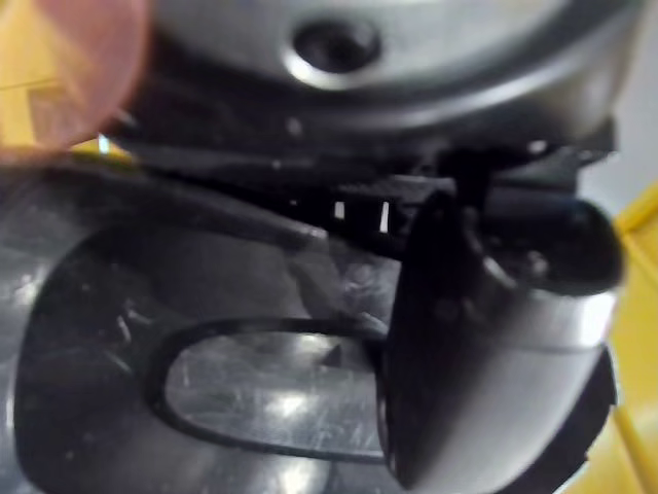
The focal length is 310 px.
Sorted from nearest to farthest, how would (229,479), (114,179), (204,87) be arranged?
1. (204,87)
2. (114,179)
3. (229,479)

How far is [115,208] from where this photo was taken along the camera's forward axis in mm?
75

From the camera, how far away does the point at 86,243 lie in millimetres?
79

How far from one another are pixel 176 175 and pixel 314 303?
1.91 inches

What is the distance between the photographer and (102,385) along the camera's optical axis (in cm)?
8.5

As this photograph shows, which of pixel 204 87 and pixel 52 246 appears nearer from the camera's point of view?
pixel 204 87

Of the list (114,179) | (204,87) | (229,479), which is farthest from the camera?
(229,479)

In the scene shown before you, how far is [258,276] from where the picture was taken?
0.085 m

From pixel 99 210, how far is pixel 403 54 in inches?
3.04

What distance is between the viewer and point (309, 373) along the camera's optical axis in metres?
0.094

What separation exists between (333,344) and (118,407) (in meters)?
0.063

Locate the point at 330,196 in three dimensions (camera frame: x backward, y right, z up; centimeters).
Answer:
(-8.5, -0.4, 1.9)

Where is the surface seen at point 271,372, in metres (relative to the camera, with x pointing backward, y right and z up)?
(-0.093, -0.022, -0.032)

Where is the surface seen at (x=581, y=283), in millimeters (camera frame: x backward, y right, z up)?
(-42, 32, -2)

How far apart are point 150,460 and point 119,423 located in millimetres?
15

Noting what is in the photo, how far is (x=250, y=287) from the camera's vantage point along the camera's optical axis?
85 mm

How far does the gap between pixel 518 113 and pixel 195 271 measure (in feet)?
0.260

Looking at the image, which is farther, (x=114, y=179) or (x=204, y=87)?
(x=114, y=179)

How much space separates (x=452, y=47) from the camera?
0.040 m

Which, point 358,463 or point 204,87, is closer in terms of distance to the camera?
point 204,87

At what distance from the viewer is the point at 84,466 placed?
0.294 feet

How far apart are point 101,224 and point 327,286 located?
59 mm

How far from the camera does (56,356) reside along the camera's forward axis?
0.080 metres
